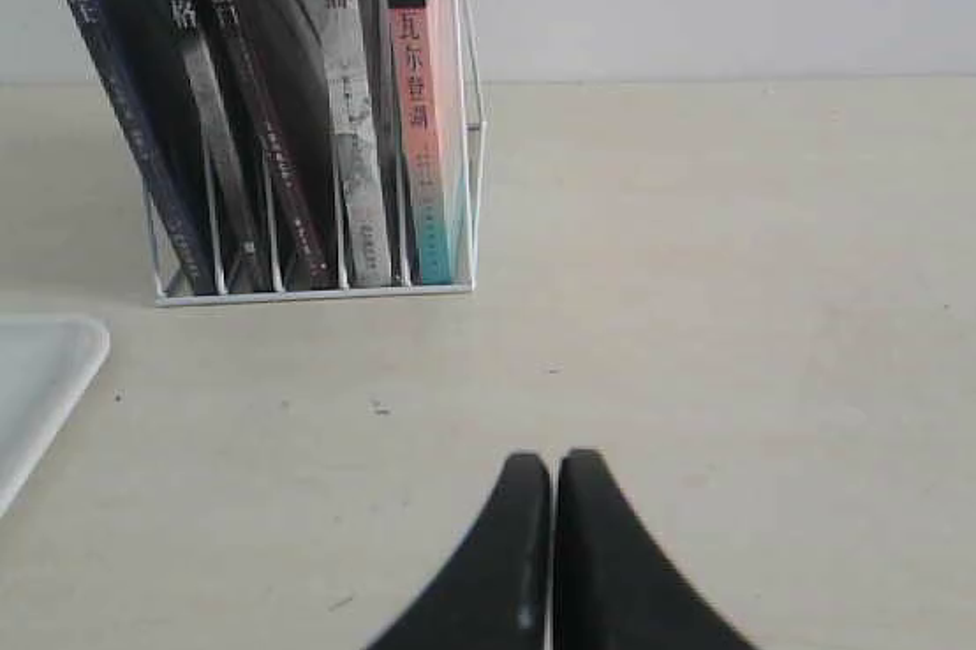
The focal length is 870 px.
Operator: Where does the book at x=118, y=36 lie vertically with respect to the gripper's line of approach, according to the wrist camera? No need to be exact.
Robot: Up 4 cm
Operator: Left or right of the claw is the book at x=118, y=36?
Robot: Left
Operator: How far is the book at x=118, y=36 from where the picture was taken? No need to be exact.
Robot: 38 cm
